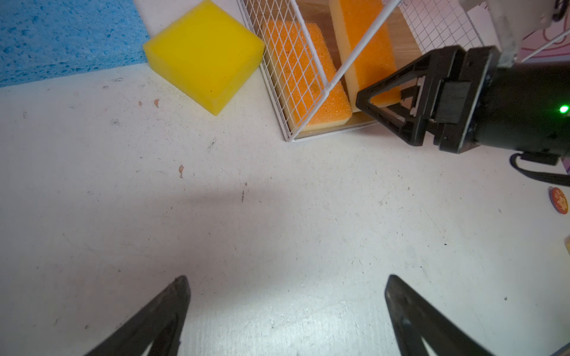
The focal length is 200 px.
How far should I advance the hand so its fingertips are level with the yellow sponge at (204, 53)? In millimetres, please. ~149 millimetres
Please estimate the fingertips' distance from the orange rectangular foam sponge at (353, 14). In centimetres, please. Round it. ~25 centimetres
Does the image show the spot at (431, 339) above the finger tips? No
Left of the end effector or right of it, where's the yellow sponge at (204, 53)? Left
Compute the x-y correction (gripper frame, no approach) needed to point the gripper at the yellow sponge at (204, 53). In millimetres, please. Left 72 millimetres; up 99 millimetres
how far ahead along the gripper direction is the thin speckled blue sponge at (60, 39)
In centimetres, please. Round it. ~12 centimetres
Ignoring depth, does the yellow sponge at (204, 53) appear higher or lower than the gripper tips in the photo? Higher
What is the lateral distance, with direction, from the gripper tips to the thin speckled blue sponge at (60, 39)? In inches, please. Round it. Left 7 inches
